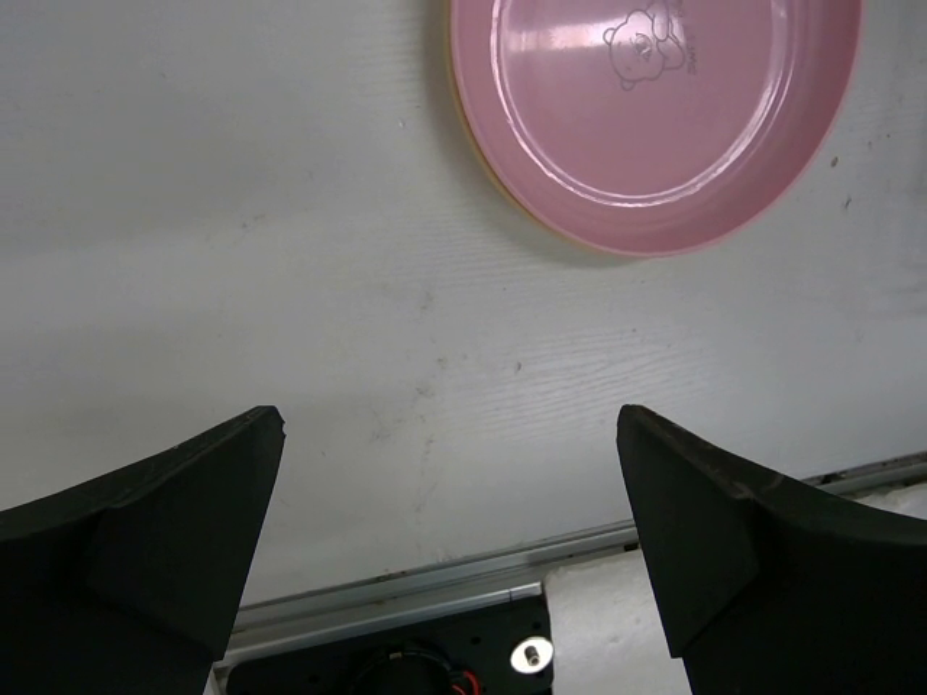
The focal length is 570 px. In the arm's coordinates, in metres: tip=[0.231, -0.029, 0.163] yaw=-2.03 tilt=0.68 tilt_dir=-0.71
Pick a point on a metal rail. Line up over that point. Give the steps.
Metal rail: at (433, 587)
Going straight down, the gripper lands at: (399, 320)
Gap right in the picture ~ 0.016 m
Gap up in the picture ~ -0.167 m
Picture right, in the arm's axes = (cos(yaw), sin(yaw)) = (cos(-2.03), sin(-2.03)) = (-0.443, -0.896)
Picture up, in the arm's axes = (-sin(yaw), cos(yaw)) = (0.896, -0.443)
Move = gap right * picture right + gap up * picture up = 0.016 * (-0.443, -0.896) + (-0.167) * (0.896, -0.443) = (-0.157, 0.060) m
Goal = tip + move = (0.231, -0.029) + (-0.157, 0.060) = (0.074, 0.031) m
Length of the move = sqrt((-0.157)**2 + 0.060**2) = 0.168 m
Lined up already (within 0.02 m)? 0.168 >= 0.02, so no
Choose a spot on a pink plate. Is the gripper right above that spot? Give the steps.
Pink plate: at (667, 118)
Going straight down, the gripper lands at: (399, 320)
Gap right in the picture ~ 0.136 m
Gap up in the picture ~ 0.101 m
Picture right, in the arm's axes = (cos(yaw), sin(yaw)) = (cos(-2.03), sin(-2.03)) = (-0.443, -0.896)
Picture up, in the arm's axes = (-sin(yaw), cos(yaw)) = (0.896, -0.443)
Move = gap right * picture right + gap up * picture up = 0.136 * (-0.443, -0.896) + 0.101 * (0.896, -0.443) = (0.030, -0.167) m
Goal = tip + move = (0.231, -0.029) + (0.030, -0.167) = (0.261, -0.196) m
Length of the move = sqrt(0.030**2 + (-0.167)**2) = 0.170 m
Lined up (within 0.02 m)? 0.170 >= 0.02, so no
